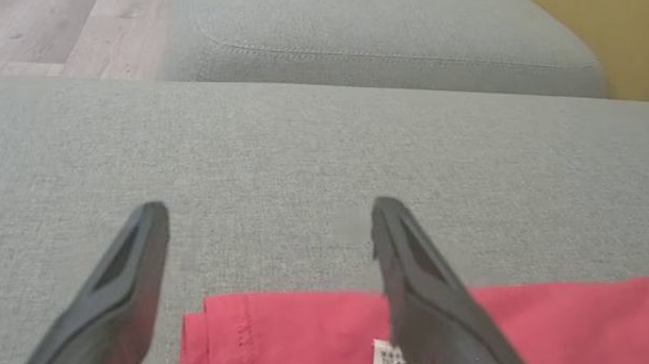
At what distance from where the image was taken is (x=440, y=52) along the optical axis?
2.056ft

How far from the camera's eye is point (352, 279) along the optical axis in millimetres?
252

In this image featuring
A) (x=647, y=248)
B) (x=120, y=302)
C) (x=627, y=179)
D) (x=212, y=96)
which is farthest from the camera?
(x=212, y=96)

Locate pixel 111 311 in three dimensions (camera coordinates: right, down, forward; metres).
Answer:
(-0.032, 0.019, 0.075)

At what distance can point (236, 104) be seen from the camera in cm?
38.7

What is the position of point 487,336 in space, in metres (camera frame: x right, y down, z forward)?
(0.022, 0.021, 0.074)

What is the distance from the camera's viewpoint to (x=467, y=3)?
0.720m

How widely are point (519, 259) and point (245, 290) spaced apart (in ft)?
0.466

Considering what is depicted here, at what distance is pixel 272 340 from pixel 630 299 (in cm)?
16.4

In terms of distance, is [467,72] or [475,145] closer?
[475,145]

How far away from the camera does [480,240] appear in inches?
11.28

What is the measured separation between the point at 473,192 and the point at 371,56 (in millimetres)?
320

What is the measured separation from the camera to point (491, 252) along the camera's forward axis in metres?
0.280

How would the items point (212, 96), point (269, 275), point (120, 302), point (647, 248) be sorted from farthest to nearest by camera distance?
1. point (212, 96)
2. point (647, 248)
3. point (269, 275)
4. point (120, 302)

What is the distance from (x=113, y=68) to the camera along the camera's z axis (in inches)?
45.76

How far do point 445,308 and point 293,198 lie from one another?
0.217m

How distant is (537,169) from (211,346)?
0.250 m

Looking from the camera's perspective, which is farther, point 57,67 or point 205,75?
point 57,67

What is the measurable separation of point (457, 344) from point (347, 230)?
0.204 m

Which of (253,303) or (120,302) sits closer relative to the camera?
(120,302)

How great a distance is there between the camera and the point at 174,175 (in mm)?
297

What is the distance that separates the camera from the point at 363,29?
620mm

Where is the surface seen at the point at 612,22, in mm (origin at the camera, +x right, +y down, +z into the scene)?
(390, -218, 741)
